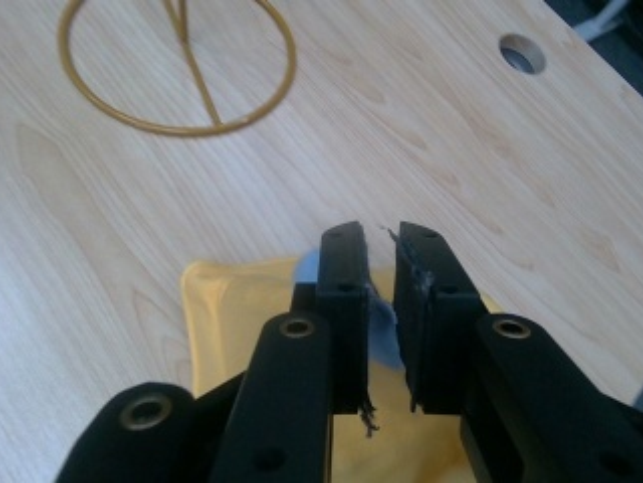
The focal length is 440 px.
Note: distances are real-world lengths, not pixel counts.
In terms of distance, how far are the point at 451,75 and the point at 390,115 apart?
79 mm

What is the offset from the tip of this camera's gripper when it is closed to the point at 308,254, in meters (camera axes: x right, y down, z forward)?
(-0.020, 0.000, 0.160)

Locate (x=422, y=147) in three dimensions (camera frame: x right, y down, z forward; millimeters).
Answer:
(78, -71, 331)

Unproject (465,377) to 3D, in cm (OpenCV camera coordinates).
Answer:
(2.6, 2.5, 7.8)

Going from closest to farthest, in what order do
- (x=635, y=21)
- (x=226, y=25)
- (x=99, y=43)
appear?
1. (x=99, y=43)
2. (x=226, y=25)
3. (x=635, y=21)

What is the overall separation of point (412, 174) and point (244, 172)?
0.122 metres

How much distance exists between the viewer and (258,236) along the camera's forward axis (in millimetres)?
273

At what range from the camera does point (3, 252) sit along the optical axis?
23.8cm

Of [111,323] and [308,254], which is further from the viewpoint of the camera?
[308,254]

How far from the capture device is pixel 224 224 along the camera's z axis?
0.271 m

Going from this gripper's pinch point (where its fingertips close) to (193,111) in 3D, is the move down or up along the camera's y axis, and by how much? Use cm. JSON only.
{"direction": "up", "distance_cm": 9.6}

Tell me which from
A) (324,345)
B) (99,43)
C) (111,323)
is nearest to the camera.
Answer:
(324,345)

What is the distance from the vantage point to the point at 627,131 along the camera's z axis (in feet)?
1.289

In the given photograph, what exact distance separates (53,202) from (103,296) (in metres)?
0.065

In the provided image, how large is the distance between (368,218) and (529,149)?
164 mm

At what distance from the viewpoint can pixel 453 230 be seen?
308mm

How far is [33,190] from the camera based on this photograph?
0.833 feet

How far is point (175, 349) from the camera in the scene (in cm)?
23.8

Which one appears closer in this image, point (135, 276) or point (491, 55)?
point (135, 276)

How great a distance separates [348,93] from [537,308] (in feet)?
0.687

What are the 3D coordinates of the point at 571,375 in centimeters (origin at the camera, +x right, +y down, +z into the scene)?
(3.4, 1.8, 5.8)

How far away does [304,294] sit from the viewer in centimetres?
9.1

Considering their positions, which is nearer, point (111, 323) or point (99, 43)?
point (111, 323)

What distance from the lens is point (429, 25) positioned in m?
0.386

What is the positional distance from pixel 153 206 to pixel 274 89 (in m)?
0.124

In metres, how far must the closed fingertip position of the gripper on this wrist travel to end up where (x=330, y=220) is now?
0.179

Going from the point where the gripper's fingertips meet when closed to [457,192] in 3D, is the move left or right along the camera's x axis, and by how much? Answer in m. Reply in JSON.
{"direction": "right", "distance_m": 0.089}
